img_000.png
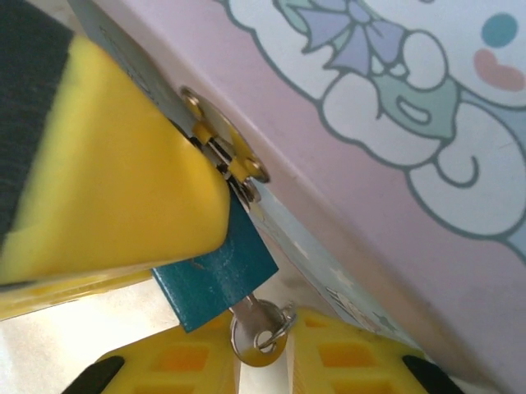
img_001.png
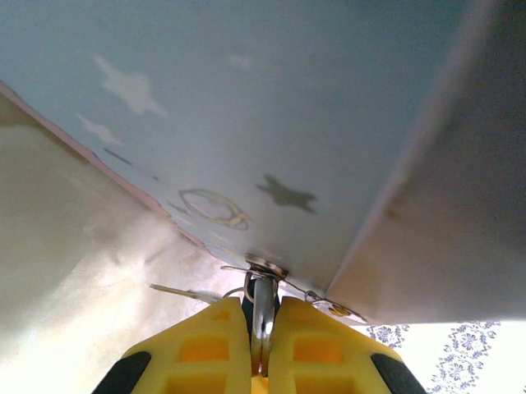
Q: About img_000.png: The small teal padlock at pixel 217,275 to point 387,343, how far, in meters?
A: 0.039 m.
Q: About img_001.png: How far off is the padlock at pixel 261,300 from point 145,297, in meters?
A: 0.075 m.
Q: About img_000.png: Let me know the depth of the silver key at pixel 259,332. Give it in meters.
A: 0.072 m.
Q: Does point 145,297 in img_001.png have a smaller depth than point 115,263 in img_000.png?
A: No.
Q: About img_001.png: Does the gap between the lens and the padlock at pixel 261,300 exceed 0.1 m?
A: No.
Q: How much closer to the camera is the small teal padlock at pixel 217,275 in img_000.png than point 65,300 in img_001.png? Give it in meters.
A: 0.026 m.
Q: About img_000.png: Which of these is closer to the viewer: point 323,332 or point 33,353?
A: Point 323,332.
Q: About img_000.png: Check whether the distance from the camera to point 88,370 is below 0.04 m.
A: No.
